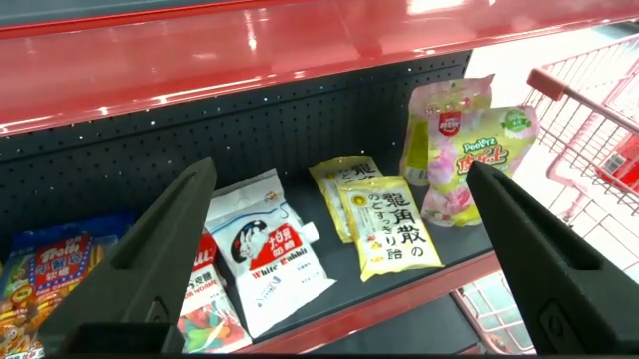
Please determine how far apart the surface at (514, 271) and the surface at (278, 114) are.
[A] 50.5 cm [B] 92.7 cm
[A] 50.5 cm
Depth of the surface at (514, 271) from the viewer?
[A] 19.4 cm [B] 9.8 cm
[B] 9.8 cm
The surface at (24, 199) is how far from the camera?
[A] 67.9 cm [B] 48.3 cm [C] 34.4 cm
[B] 48.3 cm
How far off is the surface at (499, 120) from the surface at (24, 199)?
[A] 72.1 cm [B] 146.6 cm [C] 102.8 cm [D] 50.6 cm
[A] 72.1 cm
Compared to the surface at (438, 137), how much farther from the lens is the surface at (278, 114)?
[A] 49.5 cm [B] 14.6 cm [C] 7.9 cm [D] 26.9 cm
[C] 7.9 cm
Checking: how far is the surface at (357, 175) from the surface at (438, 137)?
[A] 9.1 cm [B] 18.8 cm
[B] 18.8 cm
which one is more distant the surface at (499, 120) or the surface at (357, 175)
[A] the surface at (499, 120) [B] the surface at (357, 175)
[B] the surface at (357, 175)
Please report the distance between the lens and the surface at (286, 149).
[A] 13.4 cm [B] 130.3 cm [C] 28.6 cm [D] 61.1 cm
[D] 61.1 cm
